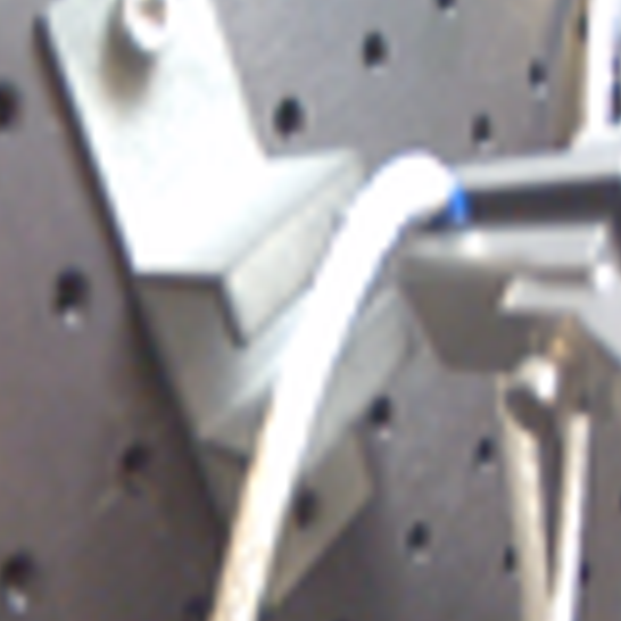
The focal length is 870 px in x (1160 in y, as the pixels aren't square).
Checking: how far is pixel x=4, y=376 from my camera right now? 0.125 m
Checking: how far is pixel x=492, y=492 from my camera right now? 0.199 m
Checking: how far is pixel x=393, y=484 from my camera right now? 0.178 m
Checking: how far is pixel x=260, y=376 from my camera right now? 0.150 m
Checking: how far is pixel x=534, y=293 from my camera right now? 0.115 m
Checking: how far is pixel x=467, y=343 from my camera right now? 0.133 m
